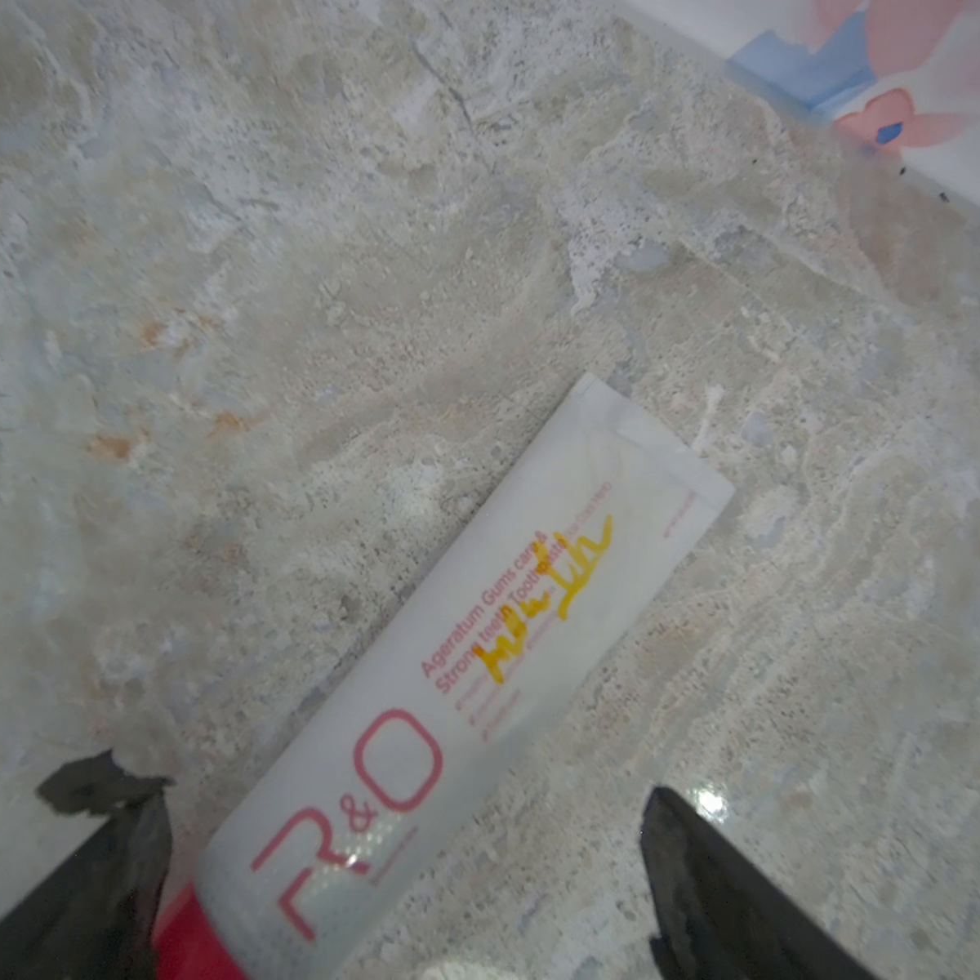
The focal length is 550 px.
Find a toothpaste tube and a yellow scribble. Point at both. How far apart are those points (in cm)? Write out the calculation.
Toothpaste tube: at (467, 678), depth ≈ 12.6 cm
Yellow scribble: at (554, 594), depth ≈ 14.0 cm
Difference across the image ≈ 2.8 cm
Depth difference = 14.0 - 12.6 = 1.4 cm
Total distance = sqrt(difference across the image^2 + depth difference^2) = sqrt(2.8^2 + 1.4^2) = 3.1 cm
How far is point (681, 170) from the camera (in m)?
0.180
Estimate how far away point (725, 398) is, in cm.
16.5
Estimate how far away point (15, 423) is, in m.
0.122
